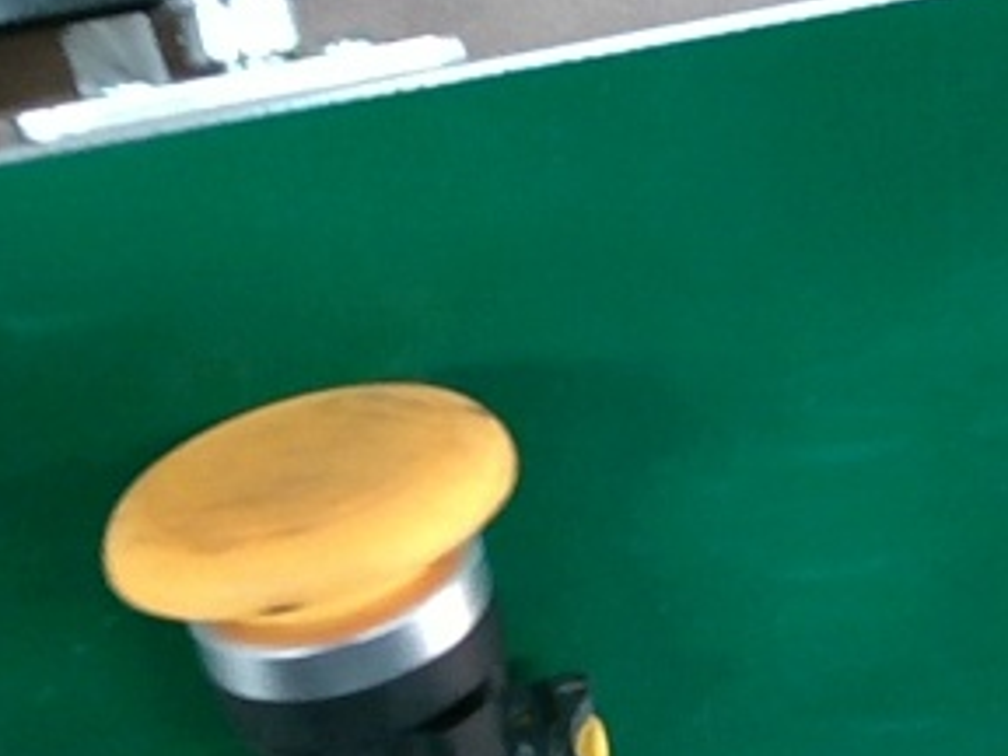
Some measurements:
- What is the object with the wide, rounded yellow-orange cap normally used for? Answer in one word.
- Pressing
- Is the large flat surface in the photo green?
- Yes, the large flat surface is green.
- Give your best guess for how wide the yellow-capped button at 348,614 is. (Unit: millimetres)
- 39 mm
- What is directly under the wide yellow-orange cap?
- A shiny silver ring is directly under the cap.
